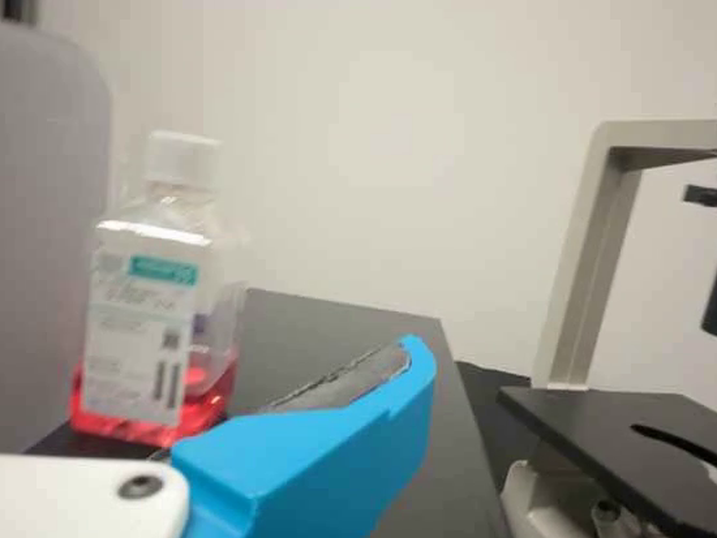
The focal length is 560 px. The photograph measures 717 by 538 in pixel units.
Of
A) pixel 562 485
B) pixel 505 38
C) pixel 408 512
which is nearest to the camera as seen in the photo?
pixel 408 512

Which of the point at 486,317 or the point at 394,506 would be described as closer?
the point at 394,506

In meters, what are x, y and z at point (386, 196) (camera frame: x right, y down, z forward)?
(0.052, -0.135, 1.046)

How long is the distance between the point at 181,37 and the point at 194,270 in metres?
0.883

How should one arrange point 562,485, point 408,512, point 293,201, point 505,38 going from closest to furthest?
1. point 408,512
2. point 562,485
3. point 505,38
4. point 293,201

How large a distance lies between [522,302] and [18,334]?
884 mm

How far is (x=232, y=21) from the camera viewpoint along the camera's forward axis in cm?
101.8

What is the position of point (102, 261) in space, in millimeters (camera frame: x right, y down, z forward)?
(-133, -4, 294)

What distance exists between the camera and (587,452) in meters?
0.331

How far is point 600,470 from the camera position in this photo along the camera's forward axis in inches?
12.59

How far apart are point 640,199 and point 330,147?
0.559m

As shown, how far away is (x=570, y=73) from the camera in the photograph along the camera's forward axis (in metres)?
0.976

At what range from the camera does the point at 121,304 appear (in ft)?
0.973

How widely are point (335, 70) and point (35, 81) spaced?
76.5cm

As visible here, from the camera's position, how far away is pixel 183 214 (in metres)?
0.304

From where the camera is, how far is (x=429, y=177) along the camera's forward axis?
3.388ft

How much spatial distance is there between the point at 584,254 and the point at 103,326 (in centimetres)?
35.0

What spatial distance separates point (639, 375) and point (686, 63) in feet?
1.800

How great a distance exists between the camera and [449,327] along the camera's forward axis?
3.525 ft

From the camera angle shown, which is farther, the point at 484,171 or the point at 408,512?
the point at 484,171

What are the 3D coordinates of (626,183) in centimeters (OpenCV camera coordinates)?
(20.7, -6.6, 44.7)

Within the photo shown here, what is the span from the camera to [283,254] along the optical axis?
3.571 feet

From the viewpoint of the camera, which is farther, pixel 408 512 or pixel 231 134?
pixel 231 134
